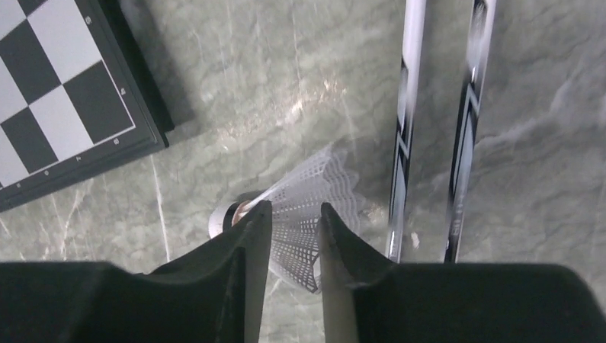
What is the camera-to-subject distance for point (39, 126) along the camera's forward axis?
7.71 inches

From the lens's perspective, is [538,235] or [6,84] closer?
[538,235]

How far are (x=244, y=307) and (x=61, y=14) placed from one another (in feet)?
0.561

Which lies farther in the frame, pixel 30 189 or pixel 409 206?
pixel 30 189

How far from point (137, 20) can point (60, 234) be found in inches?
7.53

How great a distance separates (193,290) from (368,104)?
0.115 metres

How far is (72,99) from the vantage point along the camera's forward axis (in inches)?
7.02

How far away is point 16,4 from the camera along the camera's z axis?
16.9 centimetres

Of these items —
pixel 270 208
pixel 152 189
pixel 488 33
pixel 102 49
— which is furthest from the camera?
pixel 152 189

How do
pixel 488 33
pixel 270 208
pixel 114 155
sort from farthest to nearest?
1. pixel 114 155
2. pixel 270 208
3. pixel 488 33

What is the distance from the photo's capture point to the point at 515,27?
0.382 feet

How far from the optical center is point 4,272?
3.3 centimetres

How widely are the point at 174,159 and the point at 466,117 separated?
0.155 m

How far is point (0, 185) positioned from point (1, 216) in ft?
0.260

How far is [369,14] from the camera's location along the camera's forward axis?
132 mm

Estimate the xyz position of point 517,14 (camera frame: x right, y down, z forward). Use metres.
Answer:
(0.076, -0.056, 0.115)

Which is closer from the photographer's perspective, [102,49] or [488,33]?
[488,33]

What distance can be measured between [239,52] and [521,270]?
15.1cm

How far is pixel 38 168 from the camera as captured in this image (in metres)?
0.210

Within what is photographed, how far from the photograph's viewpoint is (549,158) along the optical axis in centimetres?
12.7

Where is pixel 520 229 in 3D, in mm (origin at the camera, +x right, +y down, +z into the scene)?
(93, 25, 139)

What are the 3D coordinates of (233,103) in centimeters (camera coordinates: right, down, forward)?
(-3.5, -3.5, 16.8)

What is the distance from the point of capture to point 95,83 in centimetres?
16.9
